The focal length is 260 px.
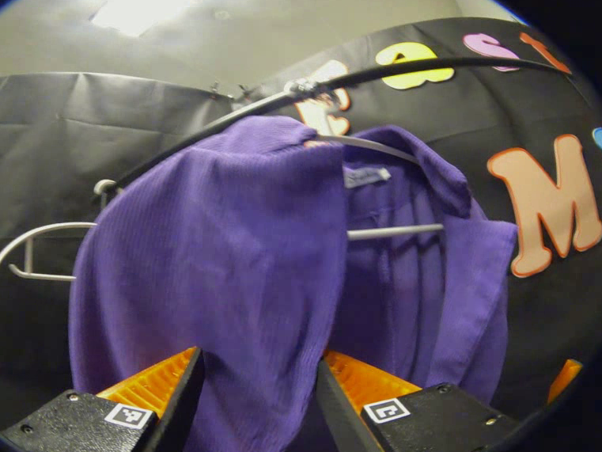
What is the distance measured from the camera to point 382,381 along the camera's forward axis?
0.290ft

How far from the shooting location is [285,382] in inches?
4.44

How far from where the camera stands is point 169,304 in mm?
121

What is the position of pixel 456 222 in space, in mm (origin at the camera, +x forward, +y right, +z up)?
(176, 126, 4)

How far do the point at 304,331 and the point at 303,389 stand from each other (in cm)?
3.9

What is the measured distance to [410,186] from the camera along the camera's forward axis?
0.218 meters

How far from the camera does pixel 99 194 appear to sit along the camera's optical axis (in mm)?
299

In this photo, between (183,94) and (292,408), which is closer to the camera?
(292,408)

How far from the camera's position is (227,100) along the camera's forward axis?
922 millimetres

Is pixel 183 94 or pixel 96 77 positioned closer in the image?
pixel 96 77

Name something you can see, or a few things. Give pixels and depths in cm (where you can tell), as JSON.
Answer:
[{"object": "curved black metal rail", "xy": [419, 66]}, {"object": "purple ribbed knit cardigan", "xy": [221, 260], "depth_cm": 12.5}, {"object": "thin white wire hanger", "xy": [391, 232]}]

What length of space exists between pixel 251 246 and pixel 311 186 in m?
0.046

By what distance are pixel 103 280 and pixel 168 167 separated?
8.7 cm

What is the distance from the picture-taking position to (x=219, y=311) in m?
0.124

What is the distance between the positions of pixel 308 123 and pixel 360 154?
57.0cm

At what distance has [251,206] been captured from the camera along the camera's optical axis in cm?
12.8

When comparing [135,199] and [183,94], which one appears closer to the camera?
[135,199]

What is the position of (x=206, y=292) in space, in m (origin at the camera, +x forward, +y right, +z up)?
(0.125, -0.050, -0.041)
